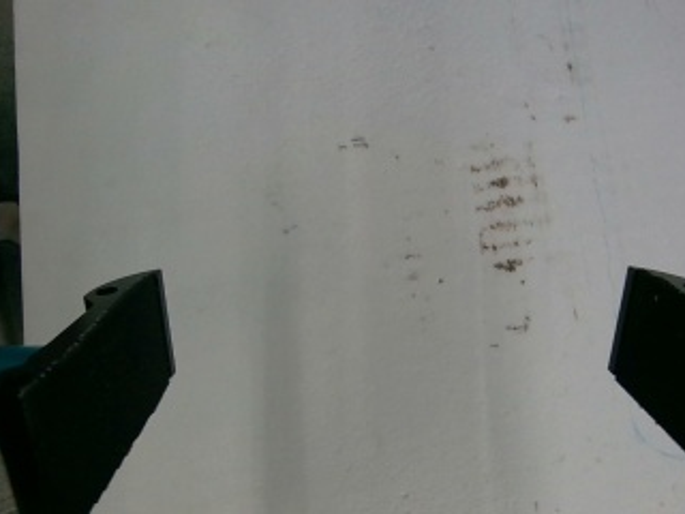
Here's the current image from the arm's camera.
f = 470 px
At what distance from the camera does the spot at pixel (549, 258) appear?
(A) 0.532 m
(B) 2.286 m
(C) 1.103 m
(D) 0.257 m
D
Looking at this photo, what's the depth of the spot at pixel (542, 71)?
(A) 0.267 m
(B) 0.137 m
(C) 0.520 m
A
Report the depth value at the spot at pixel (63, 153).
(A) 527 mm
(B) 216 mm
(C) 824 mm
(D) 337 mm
B
